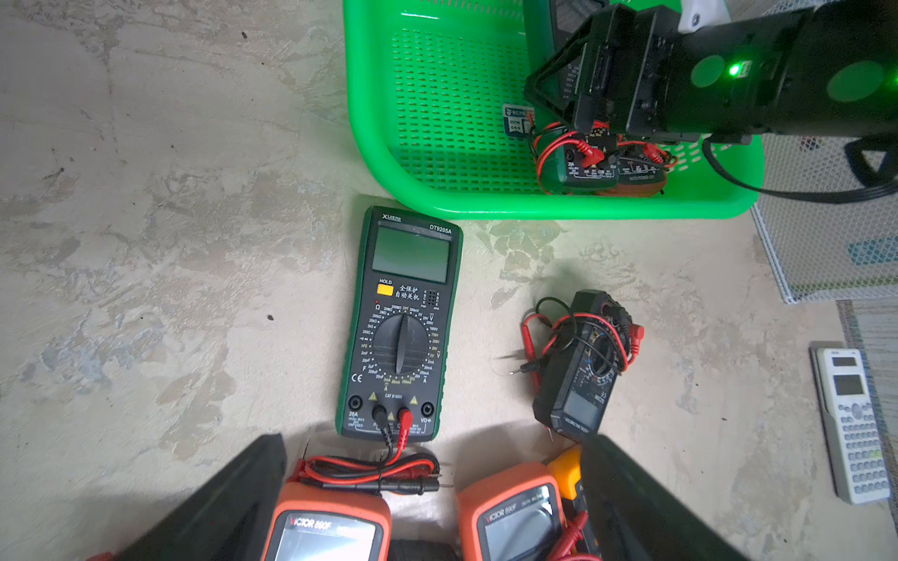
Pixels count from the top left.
(1) If the gripper slid straight sideways into the red meter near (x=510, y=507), which side of the red meter, as the camera sees it, would not take the hit, left or right? Answer in JSON.
Solution: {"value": "right"}
(2) Cropping slivers off the image's upper edge, which object is lost sooner, the red meter or the green-edged multimeter? Answer in JSON.
Solution: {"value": "the green-edged multimeter"}
(3) If the camera were rotated 180 degrees about its viewing axis, would the red meter appear to the right of the gripper? Answer in JSON.
Solution: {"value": "no"}
